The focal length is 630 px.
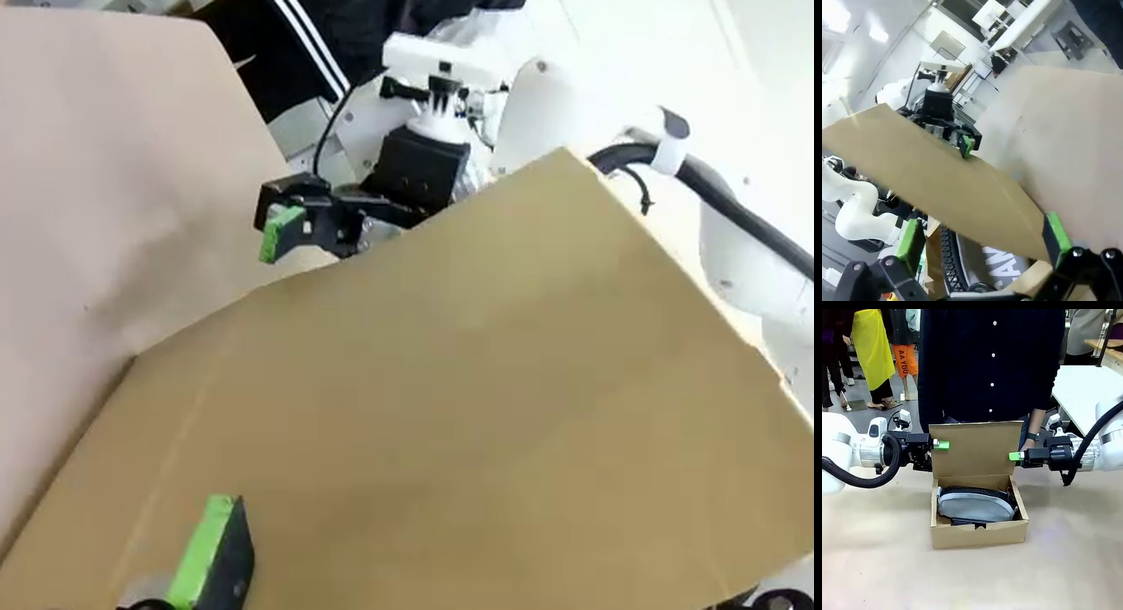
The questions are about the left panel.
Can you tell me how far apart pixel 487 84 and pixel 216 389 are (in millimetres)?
262

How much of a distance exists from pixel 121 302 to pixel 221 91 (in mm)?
373

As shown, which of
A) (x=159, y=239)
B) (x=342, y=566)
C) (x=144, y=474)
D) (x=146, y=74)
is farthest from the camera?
(x=146, y=74)

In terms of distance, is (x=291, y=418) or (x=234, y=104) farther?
(x=234, y=104)

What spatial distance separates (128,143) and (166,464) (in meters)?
0.302

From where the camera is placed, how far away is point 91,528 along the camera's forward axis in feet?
0.609

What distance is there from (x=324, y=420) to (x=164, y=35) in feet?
1.703

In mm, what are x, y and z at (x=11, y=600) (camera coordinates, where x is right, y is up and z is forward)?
(-134, -101, 168)

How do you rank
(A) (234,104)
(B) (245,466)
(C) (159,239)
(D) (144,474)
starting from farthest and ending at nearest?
(A) (234,104), (C) (159,239), (D) (144,474), (B) (245,466)

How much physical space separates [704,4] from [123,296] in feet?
10.497

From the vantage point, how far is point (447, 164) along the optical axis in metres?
0.376

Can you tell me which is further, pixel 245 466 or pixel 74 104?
pixel 74 104

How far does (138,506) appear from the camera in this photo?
18.4 cm

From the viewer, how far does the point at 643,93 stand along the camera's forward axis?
2.859m

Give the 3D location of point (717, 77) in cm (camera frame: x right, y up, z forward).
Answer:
(158.2, 114.7, 279.5)

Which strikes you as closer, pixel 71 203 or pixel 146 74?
pixel 71 203

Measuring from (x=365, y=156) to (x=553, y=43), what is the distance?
2.709 m

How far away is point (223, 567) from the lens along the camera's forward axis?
0.118m

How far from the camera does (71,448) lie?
26.5 centimetres

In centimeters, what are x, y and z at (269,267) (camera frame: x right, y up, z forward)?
(-12.8, 3.5, 57.6)

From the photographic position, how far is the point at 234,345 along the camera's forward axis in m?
0.263

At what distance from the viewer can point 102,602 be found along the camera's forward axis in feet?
0.485

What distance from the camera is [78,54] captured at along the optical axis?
0.393 meters
